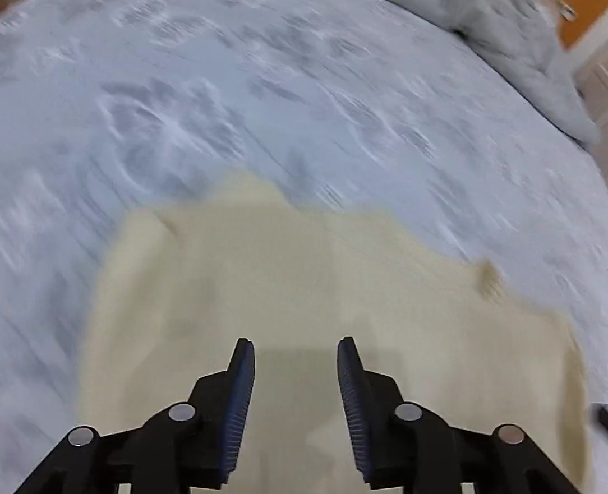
the pale blue bed cover at (128, 89) camera distance	27.0 centimetres
the spot at (371, 125) distance from the spot at (391, 151)	3.9 centimetres
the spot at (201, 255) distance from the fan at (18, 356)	fan not visible
